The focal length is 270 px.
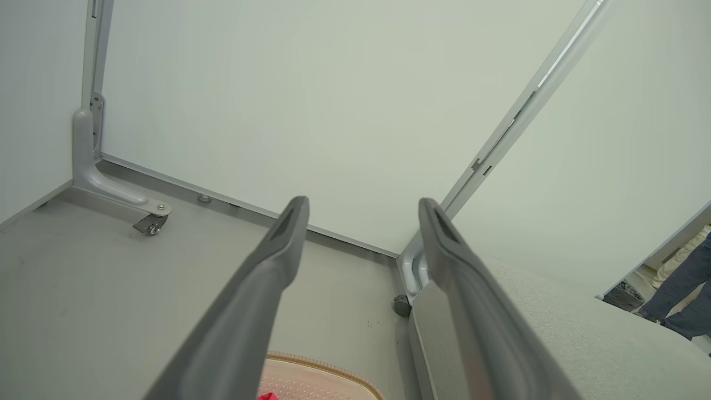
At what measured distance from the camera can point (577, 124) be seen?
777 mm

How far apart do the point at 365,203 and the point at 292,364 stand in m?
0.497

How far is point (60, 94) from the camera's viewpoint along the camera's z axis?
1.512ft

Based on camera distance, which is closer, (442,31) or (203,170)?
(442,31)

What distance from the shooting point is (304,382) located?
1.515 feet

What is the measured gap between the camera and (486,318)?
0.202ft

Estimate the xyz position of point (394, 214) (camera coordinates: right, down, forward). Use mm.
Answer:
(127, 77, 882)

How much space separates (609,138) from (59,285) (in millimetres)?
1434

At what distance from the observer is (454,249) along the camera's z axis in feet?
0.263

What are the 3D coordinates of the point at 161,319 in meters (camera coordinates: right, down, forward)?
(-0.392, 0.260, 0.532)

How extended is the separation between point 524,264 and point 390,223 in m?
0.587

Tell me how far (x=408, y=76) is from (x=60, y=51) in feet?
2.240

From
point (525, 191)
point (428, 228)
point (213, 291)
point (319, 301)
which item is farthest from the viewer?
point (525, 191)

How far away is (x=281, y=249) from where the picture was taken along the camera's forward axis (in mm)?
79

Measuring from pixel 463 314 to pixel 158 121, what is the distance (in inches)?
32.50

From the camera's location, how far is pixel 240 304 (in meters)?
0.063

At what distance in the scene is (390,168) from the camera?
798 millimetres

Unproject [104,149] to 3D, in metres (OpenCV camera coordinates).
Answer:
(-0.666, -0.109, 0.692)

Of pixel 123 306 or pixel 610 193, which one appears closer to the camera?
pixel 123 306

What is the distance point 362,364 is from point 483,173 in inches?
24.97

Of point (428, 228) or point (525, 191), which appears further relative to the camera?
point (525, 191)

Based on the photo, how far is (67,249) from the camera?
544 millimetres

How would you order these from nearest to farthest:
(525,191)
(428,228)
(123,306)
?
(428,228) < (123,306) < (525,191)
